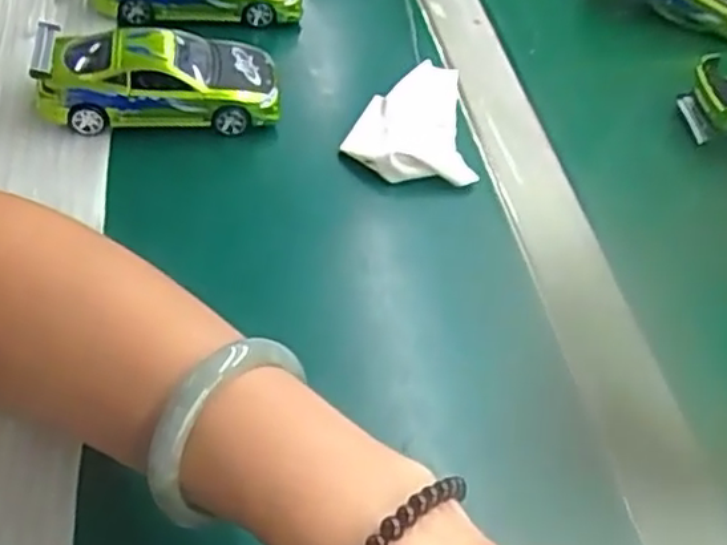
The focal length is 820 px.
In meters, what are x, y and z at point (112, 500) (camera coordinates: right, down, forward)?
(-0.096, 0.086, 0.306)

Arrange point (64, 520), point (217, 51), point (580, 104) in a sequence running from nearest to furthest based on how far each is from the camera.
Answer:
point (64, 520)
point (217, 51)
point (580, 104)

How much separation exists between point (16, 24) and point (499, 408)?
0.39 metres

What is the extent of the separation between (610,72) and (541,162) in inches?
6.81

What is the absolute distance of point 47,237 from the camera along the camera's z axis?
297mm

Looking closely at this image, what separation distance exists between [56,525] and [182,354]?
9.6 cm

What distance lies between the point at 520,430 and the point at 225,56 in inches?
11.67

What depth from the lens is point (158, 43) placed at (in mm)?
432

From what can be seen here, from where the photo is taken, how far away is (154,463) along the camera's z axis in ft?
0.81

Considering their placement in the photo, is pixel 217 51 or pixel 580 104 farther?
pixel 580 104

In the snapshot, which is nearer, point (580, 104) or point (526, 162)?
point (526, 162)

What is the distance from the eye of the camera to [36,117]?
0.44 m

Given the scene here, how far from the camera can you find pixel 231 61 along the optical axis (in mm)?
453

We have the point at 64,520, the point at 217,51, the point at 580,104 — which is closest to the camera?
the point at 64,520

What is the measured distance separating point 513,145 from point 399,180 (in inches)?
3.46

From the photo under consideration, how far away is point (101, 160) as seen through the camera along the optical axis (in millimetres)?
433

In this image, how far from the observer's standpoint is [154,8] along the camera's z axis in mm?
495

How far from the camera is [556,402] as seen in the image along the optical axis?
1.712 feet

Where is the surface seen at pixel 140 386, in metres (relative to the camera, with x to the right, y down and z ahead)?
(-0.074, 0.037, 0.266)

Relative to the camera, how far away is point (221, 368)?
25.7cm

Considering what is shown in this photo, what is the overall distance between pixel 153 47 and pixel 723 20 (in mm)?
380

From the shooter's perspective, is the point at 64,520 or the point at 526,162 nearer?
the point at 64,520

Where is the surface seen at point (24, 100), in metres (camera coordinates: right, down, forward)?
(-0.193, -0.098, 0.449)
